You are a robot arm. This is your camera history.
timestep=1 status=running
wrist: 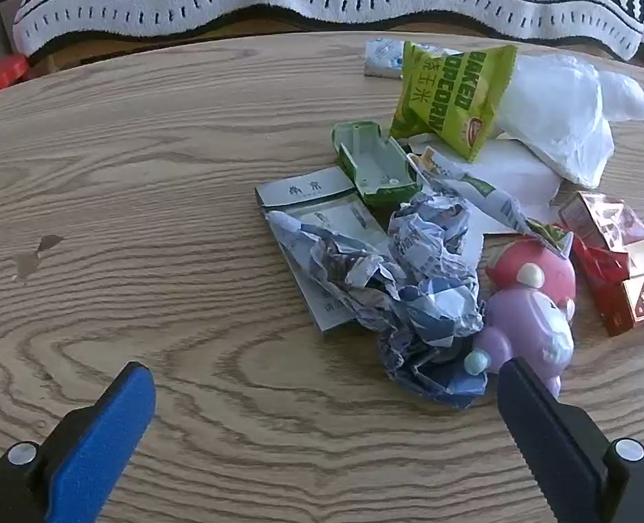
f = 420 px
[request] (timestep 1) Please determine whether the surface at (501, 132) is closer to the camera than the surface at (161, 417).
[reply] Nope
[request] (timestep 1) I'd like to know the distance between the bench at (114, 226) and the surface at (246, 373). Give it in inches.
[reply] 5.1 in
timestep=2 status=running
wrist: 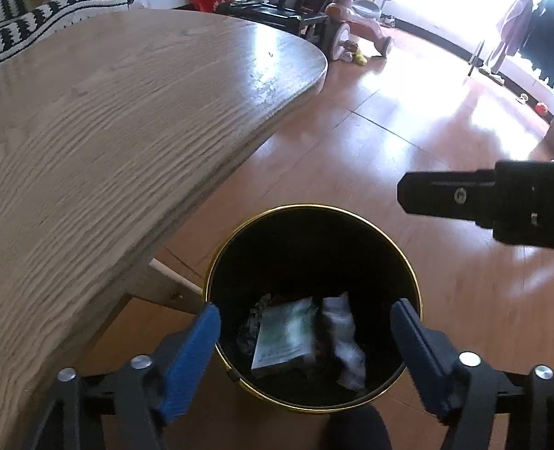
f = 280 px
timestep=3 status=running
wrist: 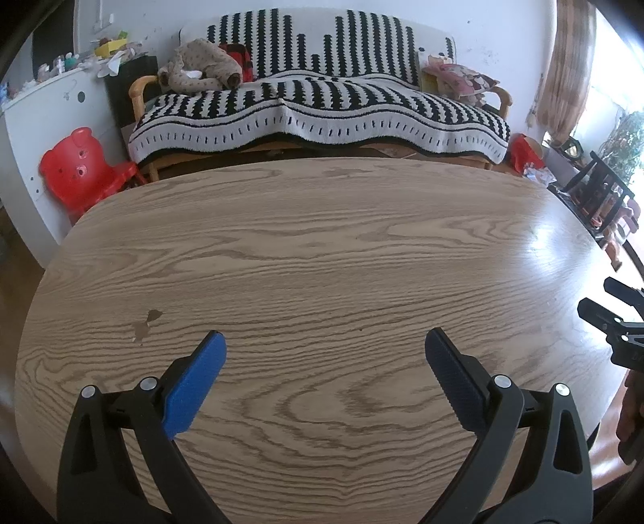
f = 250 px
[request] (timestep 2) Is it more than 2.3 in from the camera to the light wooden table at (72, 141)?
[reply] Yep
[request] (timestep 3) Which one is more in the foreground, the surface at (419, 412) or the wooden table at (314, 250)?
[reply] The surface at (419, 412)
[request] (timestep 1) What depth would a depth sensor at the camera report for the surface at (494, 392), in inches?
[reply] 7.1 in
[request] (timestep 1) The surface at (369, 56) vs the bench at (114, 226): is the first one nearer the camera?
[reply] Nope
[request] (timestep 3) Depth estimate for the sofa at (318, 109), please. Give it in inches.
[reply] 28.2 in
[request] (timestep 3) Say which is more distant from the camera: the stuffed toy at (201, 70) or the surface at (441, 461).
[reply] The stuffed toy at (201, 70)
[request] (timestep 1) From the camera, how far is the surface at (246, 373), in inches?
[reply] 7.4 in
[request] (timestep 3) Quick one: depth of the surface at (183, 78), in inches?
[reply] 26.9 in
